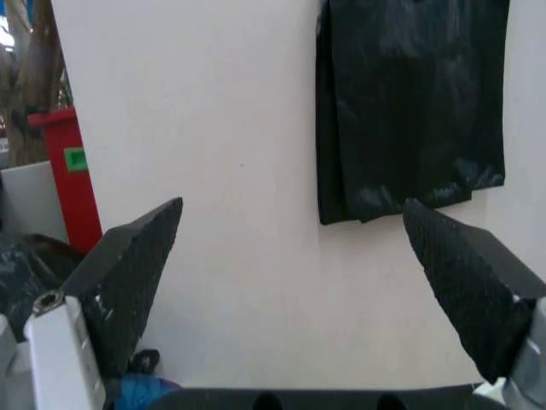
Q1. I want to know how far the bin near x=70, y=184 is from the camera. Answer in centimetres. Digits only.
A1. 65.1

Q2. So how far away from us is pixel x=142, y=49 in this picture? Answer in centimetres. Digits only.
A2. 44.7

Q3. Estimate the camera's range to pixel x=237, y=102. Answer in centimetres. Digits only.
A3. 47.6

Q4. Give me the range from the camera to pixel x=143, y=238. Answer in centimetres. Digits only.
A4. 9.5

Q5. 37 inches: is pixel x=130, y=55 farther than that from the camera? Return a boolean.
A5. false

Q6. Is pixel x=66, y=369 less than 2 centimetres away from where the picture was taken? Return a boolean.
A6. false

